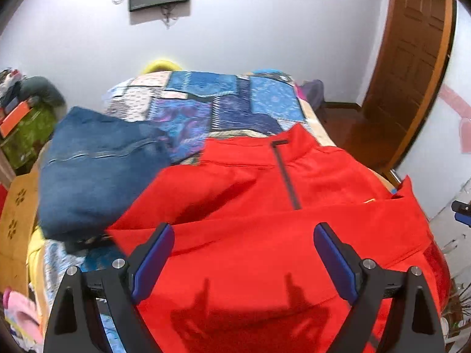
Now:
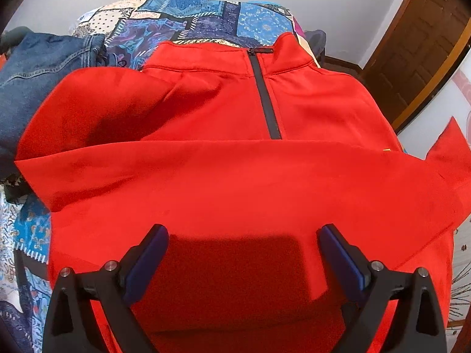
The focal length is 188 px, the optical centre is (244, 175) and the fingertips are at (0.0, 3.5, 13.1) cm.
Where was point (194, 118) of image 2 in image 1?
[243, 200]
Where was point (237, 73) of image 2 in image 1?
[266, 164]
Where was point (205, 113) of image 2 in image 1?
[250, 196]
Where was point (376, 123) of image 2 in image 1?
[362, 183]
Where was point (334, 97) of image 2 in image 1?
[333, 171]
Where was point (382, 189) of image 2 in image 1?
[366, 228]
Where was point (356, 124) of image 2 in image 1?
[349, 188]
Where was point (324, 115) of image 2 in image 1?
[327, 187]
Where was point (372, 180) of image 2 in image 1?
[359, 224]
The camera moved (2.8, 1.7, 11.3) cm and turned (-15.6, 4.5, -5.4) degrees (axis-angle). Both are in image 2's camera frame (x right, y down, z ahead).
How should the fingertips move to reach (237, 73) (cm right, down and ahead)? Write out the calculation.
Same point in image 1: (266, 164)
Lens distortion: too large to triangulate
Depth ≈ 19.4 cm
Right of the camera ≈ -0.9 cm
Down from the camera ≈ -11.7 cm
From the fingertips = (right, down, depth) - fingertips = (-0.9, -11.7, 19.4) - (0.0, 3.5, 13.1) = (-0.9, -15.2, 6.3) cm
Between the fingers? no
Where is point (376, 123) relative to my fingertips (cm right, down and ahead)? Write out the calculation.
Same point in image 1: (362, 183)
Lens distortion: too large to triangulate
Depth ≈ 17.7 cm
Right of the camera ≈ 15.6 cm
Down from the camera ≈ -6.1 cm
From the fingertips = (right, down, depth) - fingertips = (15.6, -6.1, 17.7) - (0.0, 3.5, 13.1) = (15.6, -9.6, 4.6) cm
Between the fingers? no
